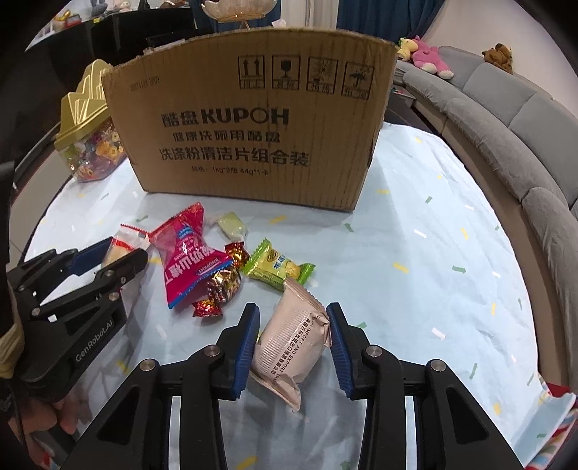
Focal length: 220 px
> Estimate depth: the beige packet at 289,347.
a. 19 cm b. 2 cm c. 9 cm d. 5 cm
c.
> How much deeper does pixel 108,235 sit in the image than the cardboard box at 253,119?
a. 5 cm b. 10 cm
a.
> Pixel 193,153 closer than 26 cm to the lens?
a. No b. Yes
b.
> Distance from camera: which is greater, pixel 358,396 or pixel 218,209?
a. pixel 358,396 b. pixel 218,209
b.
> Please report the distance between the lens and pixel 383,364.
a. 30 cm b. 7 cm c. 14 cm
b.
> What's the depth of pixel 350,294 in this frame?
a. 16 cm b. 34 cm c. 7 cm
a.
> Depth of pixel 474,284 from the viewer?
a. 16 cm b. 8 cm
a.
